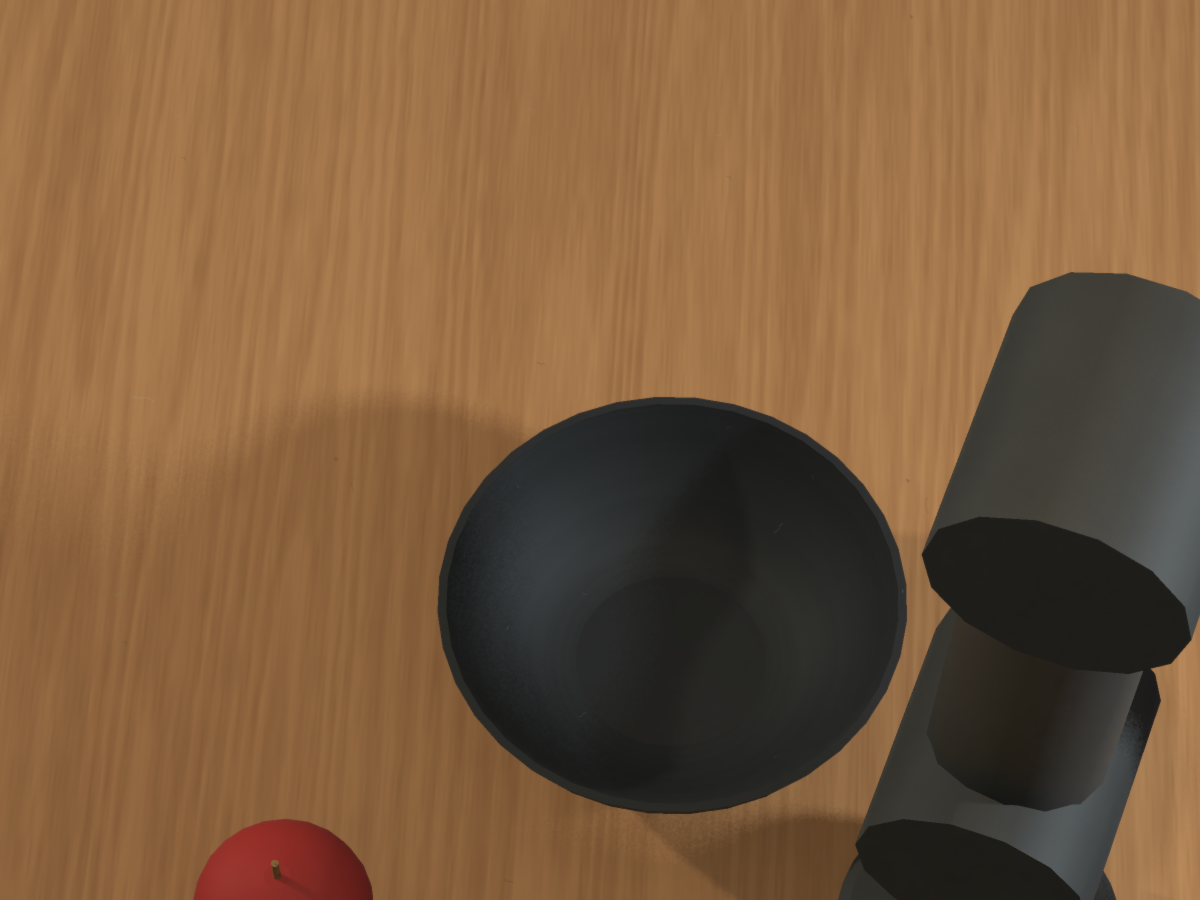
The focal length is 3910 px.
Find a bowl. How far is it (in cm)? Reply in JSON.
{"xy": [672, 604], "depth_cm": 139.7}
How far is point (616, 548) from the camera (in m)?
1.404
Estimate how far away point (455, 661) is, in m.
1.333
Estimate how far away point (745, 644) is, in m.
1.389
